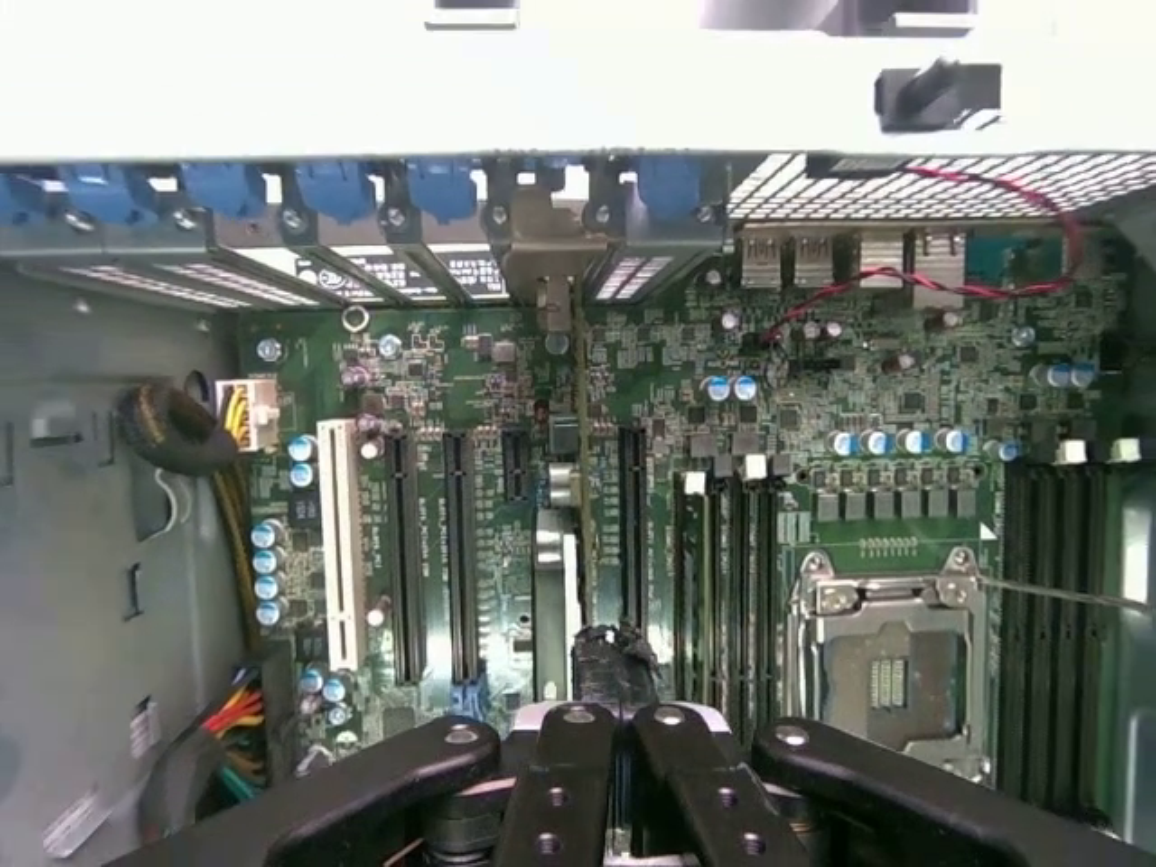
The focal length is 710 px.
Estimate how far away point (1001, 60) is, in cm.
10.3
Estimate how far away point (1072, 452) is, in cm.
24.3
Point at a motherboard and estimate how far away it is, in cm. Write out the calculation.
Position in the image: (708, 474)
Edge pixels: (251, 488), (1004, 512)
Size in the image = √((1004 - 251)² + (512 - 488)²) = 753 px
Real size ≈ 27.5 cm
Depth = focal length · real size / size in the image = 710 · 27.5 / 753 = 25.9 cm
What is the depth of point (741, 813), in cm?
8.0
